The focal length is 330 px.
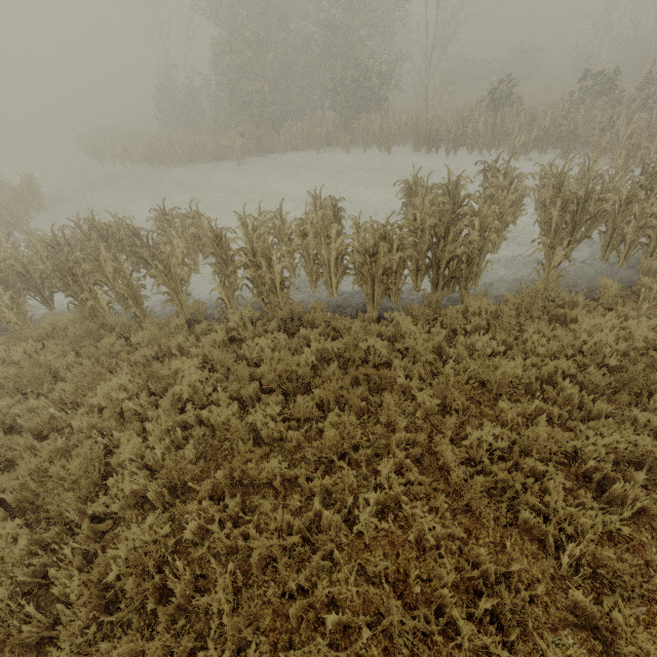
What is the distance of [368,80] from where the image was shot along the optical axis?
67.4 ft

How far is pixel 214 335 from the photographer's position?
6426mm

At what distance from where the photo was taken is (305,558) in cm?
362

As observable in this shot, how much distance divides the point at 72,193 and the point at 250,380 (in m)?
22.8

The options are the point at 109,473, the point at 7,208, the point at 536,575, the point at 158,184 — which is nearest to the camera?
the point at 536,575

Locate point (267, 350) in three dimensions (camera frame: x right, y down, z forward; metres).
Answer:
(-1.10, 0.40, 5.89)

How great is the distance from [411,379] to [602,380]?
2654 mm

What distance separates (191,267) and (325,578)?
8453 millimetres

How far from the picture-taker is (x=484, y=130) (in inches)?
616

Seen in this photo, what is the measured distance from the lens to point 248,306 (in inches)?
261

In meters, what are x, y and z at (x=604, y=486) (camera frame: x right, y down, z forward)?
(3.31, 1.89, 3.95)

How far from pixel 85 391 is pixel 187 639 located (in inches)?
171

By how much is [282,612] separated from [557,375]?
4775 millimetres

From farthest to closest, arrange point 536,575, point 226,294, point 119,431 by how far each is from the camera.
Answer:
point 226,294
point 119,431
point 536,575

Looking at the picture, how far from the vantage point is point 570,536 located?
11.8 ft

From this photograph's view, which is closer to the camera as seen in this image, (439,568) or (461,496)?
(439,568)

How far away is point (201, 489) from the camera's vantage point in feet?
13.7

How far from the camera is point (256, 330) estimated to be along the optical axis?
6.92 meters

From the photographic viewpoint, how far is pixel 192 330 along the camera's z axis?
24.5ft

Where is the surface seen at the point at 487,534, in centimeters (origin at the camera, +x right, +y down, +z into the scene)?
(179, 232, 370)

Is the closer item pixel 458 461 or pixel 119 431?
pixel 458 461

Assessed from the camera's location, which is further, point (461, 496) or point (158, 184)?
point (158, 184)
